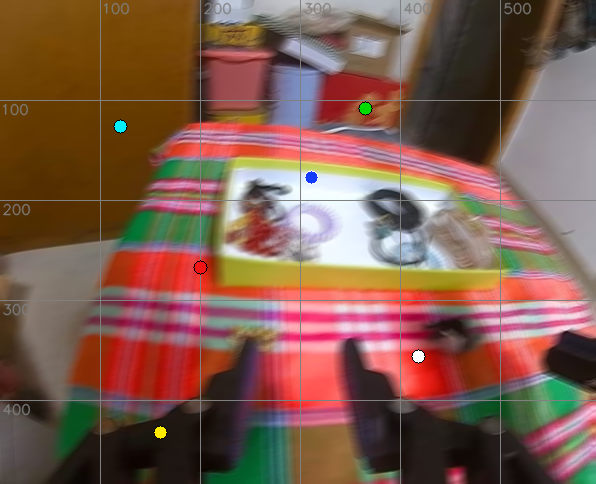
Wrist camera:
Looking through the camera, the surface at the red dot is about twenty-four centimetres away.
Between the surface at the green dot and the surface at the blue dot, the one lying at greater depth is the surface at the green dot.
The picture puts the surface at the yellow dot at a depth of six centimetres.
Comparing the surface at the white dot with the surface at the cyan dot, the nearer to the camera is the surface at the white dot.
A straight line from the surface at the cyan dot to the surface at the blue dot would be fifty-nine centimetres long.
